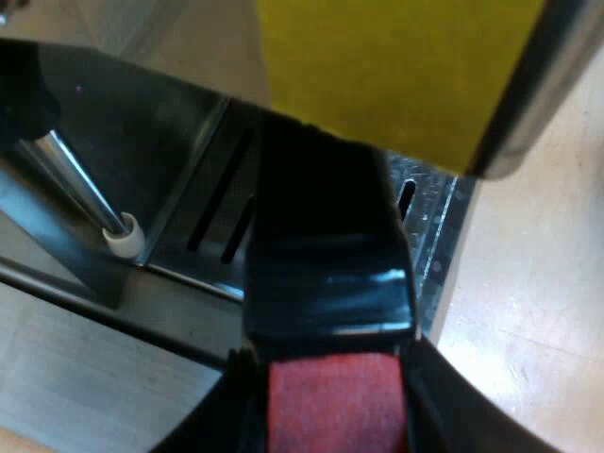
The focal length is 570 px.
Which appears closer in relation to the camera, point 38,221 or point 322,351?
point 322,351

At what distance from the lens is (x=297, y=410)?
0.080 metres

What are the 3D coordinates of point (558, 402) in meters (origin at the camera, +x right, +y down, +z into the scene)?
(0.119, 0.078, 0.277)

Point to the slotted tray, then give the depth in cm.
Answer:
(429, 235), 25.1 cm

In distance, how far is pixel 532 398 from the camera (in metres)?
0.278

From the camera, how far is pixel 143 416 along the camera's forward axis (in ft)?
0.735

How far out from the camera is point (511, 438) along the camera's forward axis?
75 mm

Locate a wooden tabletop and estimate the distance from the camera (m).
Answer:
(538, 311), 0.295 m

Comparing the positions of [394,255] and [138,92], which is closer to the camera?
[394,255]

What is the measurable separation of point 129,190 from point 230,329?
0.069 metres

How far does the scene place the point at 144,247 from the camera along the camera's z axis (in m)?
0.243

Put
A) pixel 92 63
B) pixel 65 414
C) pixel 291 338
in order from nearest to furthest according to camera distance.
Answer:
1. pixel 291 338
2. pixel 92 63
3. pixel 65 414

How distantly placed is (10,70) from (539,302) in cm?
26.0

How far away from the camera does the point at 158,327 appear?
0.778 feet

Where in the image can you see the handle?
(327, 255)

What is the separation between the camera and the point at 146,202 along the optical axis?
0.235 meters

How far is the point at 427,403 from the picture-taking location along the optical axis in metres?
0.084

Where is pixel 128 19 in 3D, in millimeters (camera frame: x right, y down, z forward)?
(-23, -28, 73)

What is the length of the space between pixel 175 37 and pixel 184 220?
0.184 meters

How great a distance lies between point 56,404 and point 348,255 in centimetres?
18.4
